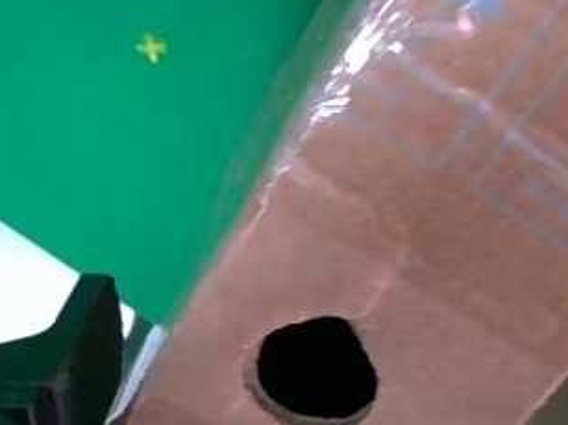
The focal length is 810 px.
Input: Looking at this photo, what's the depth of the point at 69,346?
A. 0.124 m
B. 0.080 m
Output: A.
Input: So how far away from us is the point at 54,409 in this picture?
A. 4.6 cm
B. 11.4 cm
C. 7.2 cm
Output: B.
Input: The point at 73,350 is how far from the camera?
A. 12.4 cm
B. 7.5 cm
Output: A.
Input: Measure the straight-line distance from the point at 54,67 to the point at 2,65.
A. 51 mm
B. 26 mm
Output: B.
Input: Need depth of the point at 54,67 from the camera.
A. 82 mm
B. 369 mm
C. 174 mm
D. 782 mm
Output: B.
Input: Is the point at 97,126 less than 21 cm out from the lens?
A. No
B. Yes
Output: A.
